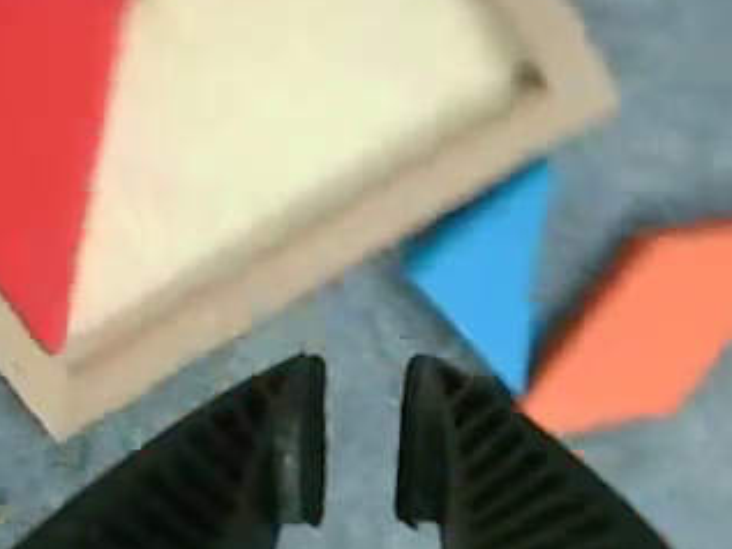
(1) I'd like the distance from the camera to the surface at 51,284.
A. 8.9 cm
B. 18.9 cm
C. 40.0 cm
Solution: B
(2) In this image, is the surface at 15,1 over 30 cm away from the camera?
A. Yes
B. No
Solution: B
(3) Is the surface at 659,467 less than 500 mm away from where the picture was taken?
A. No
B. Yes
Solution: B
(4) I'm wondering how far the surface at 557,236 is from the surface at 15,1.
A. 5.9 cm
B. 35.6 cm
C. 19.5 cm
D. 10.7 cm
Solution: D
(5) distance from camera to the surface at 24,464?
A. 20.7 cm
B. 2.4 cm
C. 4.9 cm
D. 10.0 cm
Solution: A
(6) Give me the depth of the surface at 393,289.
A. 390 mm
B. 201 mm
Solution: B
